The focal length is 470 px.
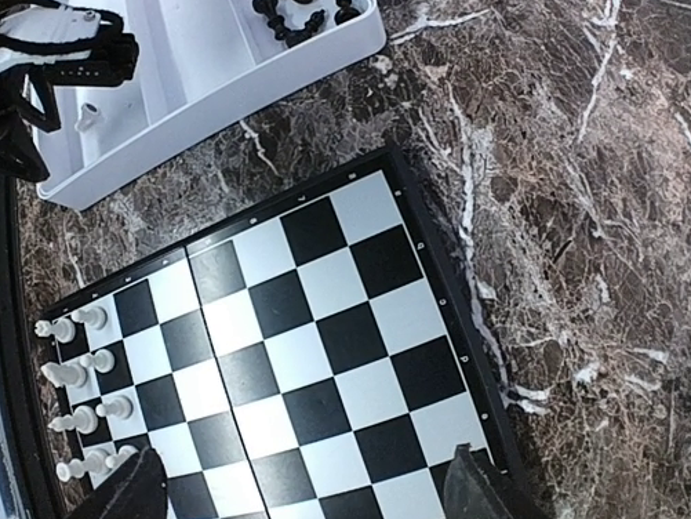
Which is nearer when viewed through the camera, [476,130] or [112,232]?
[476,130]

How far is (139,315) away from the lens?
0.920ft

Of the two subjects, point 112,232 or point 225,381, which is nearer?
point 225,381

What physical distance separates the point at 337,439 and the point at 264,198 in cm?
15.1

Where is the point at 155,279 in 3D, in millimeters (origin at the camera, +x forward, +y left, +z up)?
(282, 120, -13)

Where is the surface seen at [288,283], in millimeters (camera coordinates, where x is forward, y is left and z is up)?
(261, 31, -13)

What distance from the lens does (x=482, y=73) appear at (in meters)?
0.271

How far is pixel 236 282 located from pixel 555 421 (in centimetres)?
19.7

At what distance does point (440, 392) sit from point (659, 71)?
0.243 metres

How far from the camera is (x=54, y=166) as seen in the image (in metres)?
0.313

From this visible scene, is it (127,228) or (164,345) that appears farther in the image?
(127,228)

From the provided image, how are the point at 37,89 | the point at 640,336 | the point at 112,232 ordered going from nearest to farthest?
the point at 640,336 → the point at 37,89 → the point at 112,232

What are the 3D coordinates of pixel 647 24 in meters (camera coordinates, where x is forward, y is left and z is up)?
(0.248, -0.208, 0.154)

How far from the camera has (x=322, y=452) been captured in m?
0.242

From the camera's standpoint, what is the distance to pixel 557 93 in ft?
0.846

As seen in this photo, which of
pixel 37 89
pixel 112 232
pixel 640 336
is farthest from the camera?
pixel 112 232

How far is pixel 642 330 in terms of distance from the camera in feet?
0.749

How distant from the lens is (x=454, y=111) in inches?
10.67

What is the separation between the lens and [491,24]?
27.4 cm

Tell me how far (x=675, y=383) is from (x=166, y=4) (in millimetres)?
454

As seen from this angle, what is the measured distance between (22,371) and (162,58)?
0.920ft

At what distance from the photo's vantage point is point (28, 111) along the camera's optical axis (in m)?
0.279

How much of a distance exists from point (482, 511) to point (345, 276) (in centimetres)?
18.2
